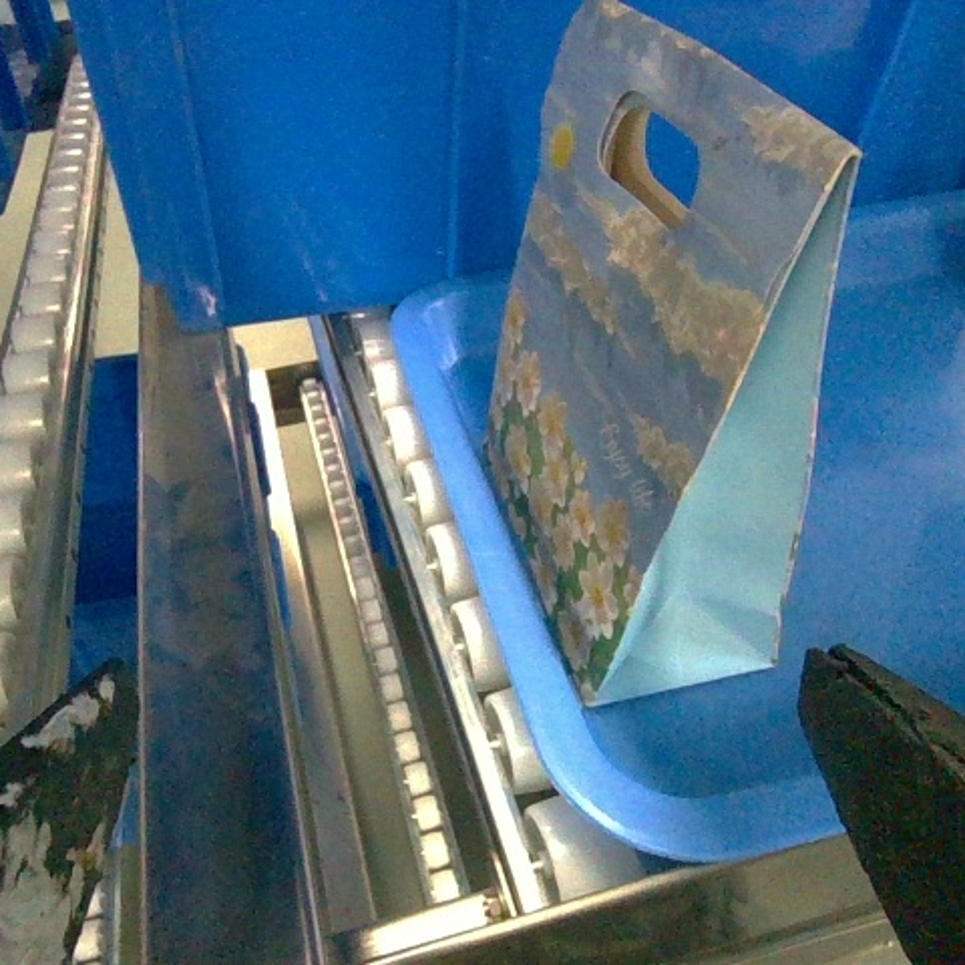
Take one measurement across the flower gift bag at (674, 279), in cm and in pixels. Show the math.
Physical size ≈ 16.1 cm
Edges: (610, 699), (710, 52)
Size in the image = √((710 - 610)² + (699 - 52)²) = 655 px
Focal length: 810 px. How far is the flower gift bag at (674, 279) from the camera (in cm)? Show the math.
Distance = focal length × physical size / size in the image = 810 × 16.1 / 655 = 19.9 cm
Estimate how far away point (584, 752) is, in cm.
19.6
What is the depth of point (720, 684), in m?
0.235
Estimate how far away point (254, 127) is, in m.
0.300
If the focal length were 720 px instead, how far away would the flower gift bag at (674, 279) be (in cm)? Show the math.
Distance = focal length × physical size / size in the image = 720 × 16.1 / 655 = 17.7 cm
